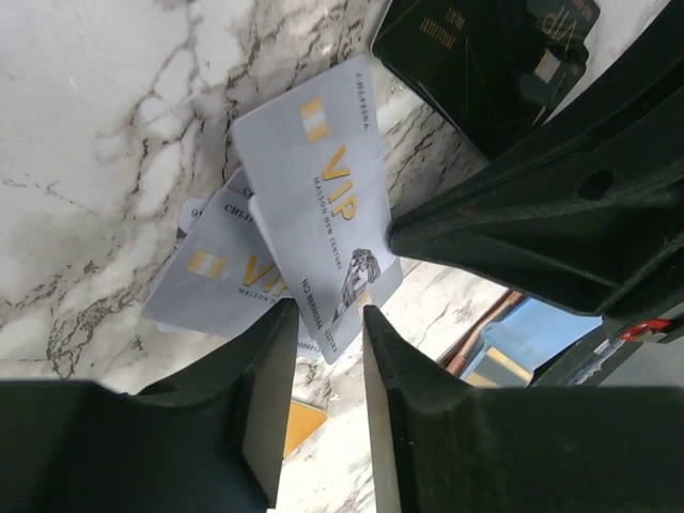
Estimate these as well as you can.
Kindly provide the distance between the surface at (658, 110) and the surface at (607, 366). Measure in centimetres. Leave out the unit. 39.1
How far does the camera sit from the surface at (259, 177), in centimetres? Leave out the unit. 11.7
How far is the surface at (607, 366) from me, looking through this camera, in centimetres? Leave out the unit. 41.1
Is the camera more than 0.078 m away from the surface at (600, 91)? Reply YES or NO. YES
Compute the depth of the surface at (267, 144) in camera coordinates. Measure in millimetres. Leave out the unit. 116
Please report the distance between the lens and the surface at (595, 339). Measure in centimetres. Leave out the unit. 36.8
